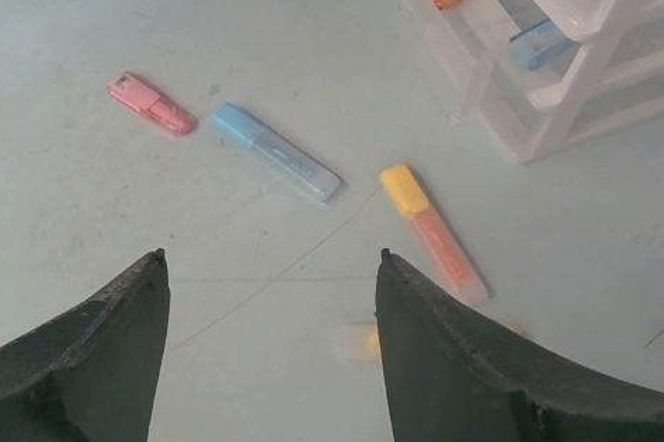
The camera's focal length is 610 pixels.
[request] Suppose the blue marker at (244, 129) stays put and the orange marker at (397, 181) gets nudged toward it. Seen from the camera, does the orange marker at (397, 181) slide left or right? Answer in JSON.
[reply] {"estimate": "left"}
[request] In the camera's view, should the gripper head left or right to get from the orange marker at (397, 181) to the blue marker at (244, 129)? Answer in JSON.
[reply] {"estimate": "left"}
